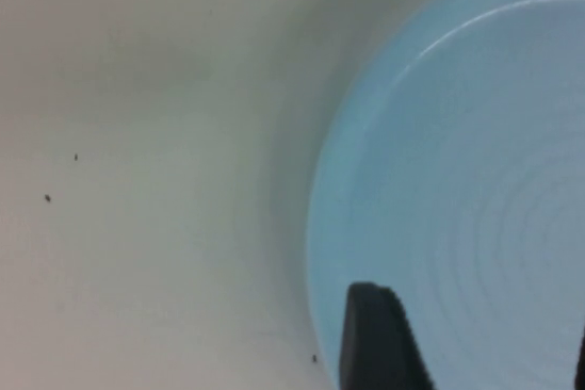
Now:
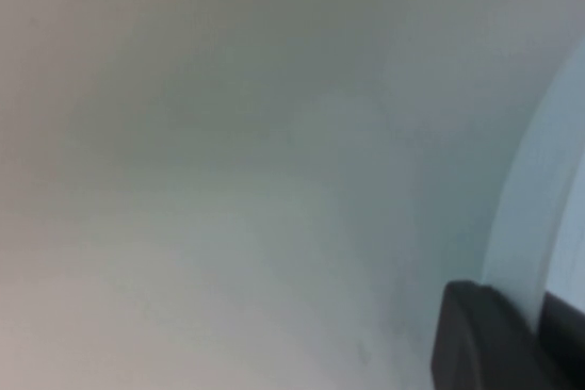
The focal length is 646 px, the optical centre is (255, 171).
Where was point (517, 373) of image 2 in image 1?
on the gripper
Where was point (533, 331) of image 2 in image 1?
on the gripper
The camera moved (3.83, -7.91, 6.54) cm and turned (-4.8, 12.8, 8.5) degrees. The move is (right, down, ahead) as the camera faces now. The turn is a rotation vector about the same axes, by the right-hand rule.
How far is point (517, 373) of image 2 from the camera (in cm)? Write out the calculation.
Same point in image 1: it moves with the camera, so can't triangulate
Depth: about 8.4 cm
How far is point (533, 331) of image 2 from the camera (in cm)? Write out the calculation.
Same point in image 1: it moves with the camera, so can't triangulate
Depth: about 10.0 cm
